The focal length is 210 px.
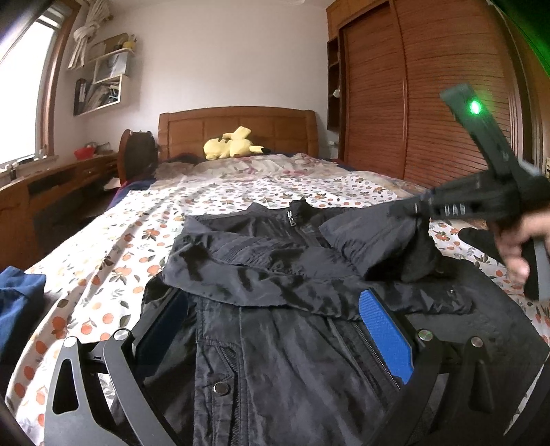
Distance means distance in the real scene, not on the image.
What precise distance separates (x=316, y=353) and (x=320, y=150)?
2140mm

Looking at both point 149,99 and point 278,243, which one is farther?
point 149,99

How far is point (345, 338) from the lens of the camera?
196 mm

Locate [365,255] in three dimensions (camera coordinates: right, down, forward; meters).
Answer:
(0.122, 0.033, 0.263)

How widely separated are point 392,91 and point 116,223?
1579 mm

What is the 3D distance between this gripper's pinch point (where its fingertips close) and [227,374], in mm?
116

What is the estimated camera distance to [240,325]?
22.2 centimetres

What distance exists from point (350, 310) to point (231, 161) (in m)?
1.460

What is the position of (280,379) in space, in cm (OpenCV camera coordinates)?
(0.6, 13.5, 15.6)

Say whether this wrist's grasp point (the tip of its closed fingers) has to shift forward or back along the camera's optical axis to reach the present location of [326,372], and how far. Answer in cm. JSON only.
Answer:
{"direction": "forward", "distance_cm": 2.6}

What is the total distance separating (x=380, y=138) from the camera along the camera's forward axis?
119.7cm

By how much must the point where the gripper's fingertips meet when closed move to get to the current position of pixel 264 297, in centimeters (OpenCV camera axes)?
(-1.1, 4.9, 12.2)

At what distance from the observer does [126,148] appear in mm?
913

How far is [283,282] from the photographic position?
0.288 metres

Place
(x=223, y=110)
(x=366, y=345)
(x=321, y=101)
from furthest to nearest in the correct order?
(x=321, y=101) > (x=223, y=110) > (x=366, y=345)

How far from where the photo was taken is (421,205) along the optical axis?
0.498ft

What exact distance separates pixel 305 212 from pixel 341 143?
139.2cm

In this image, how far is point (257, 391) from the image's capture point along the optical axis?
0.145 m

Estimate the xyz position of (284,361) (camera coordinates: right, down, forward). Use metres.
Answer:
(0.010, 0.127, 0.177)

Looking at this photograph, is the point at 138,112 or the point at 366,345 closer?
the point at 366,345

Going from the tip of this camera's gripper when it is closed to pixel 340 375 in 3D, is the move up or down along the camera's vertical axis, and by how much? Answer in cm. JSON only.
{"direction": "down", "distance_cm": 9.6}

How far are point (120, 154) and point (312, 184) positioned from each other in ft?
3.507

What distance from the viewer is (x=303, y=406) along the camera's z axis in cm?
12.6

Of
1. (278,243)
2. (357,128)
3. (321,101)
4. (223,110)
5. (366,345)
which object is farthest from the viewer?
(321,101)

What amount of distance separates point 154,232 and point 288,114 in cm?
179.3

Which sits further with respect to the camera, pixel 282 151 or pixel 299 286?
pixel 282 151

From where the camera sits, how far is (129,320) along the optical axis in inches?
8.64
